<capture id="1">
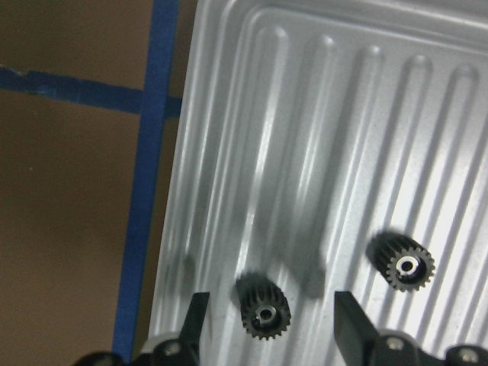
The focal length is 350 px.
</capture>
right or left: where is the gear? right
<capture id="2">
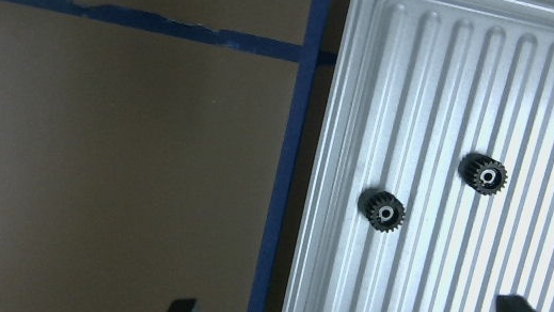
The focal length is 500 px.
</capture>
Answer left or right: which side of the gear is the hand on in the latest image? left
